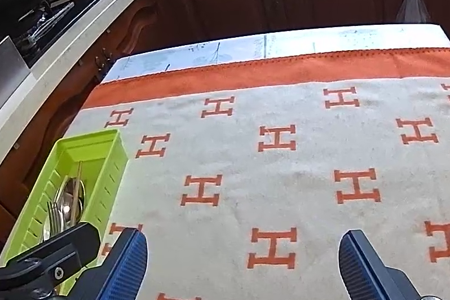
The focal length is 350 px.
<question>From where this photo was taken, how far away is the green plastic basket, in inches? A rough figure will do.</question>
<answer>The depth is 19 inches.</answer>
